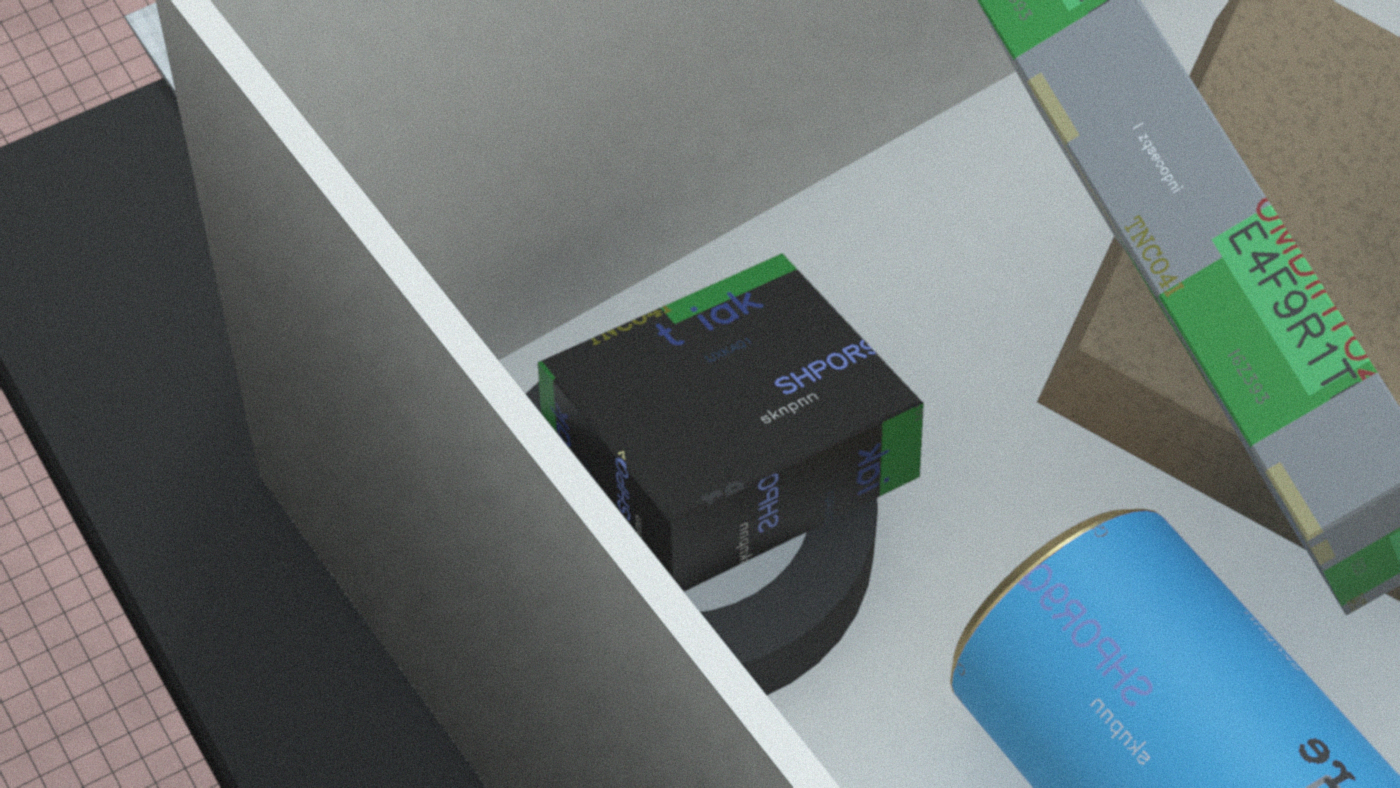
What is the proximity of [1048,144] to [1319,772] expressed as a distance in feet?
0.890

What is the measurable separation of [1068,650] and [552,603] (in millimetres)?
163

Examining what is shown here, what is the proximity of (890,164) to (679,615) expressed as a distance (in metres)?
0.365

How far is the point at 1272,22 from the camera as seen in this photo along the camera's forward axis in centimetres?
89.0

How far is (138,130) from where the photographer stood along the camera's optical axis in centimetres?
98.2

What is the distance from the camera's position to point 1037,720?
797 millimetres

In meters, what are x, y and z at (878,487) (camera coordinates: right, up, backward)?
(0.049, -0.026, -0.853)

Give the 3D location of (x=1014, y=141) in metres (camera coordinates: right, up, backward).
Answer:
(0.099, 0.080, -0.972)

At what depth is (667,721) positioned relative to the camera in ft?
2.165

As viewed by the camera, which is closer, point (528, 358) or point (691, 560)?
point (691, 560)

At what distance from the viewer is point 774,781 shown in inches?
24.20

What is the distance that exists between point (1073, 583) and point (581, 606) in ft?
0.573

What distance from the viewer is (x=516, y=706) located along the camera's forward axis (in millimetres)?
772

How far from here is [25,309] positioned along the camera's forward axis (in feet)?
3.094

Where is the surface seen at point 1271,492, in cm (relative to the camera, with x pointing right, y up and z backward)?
(15.4, -2.7, -83.1)

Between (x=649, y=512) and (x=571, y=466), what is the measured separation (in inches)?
6.96

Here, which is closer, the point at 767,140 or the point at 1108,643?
the point at 1108,643

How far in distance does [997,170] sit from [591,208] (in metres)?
0.144

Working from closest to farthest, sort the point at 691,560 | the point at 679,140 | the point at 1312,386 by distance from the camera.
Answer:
the point at 1312,386 < the point at 691,560 < the point at 679,140

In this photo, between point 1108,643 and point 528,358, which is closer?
point 1108,643

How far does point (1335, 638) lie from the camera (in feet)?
2.862

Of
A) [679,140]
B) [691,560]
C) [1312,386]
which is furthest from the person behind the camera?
[679,140]

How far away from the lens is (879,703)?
33.89 inches
